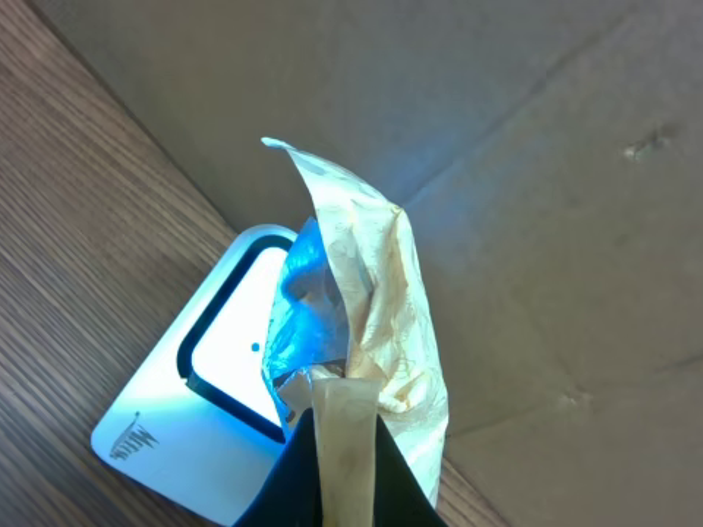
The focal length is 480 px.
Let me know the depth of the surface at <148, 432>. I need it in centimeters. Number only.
19.7

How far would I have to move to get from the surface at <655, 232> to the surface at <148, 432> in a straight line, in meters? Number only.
0.226

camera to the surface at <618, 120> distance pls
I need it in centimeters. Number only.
18.1

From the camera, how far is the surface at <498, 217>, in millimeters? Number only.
230

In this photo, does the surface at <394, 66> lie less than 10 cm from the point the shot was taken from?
no

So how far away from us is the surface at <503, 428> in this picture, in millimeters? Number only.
299

